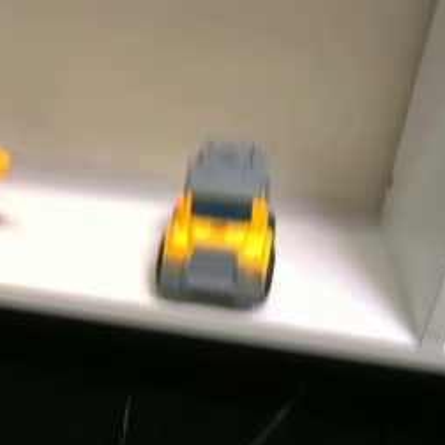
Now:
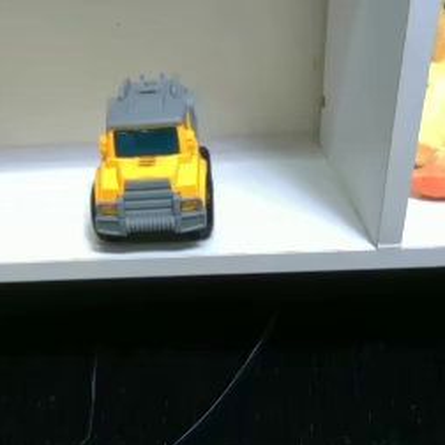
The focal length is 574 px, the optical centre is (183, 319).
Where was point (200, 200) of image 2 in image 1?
[261, 272]
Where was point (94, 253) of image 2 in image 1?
[152, 300]
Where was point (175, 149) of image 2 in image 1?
[247, 217]
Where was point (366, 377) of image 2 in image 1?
out of view
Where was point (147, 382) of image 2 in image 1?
[176, 423]
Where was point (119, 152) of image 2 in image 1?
[194, 210]
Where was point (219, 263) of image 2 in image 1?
[267, 338]
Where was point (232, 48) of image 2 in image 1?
[311, 114]
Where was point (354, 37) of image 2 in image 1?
[432, 135]
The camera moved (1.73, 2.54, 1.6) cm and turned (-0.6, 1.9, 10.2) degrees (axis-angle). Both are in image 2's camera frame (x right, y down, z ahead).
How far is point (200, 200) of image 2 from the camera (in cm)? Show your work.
Match in image 1: (261, 272)
Lens distortion: small
With the camera's turn undone = (261, 272) rotated by (0.6, -1.9, -10.2) degrees = (232, 255)
Disparity in y = 255 - 200 = 55 px
Pixels from centre = 255 - 319 = -64 px
Depth = (focal length * move down - pixels from centre * move ahead) / disparity = (574 * 2.54 - (-64) * 1.6) / 55 = (1457.96 - (-102.4)) / 55 = 1560.36 / 55 = 28.4 cm
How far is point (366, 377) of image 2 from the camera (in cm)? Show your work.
Match in image 1: out of view, so can't triangulate
Depth by eye ≈ 35.1 cm
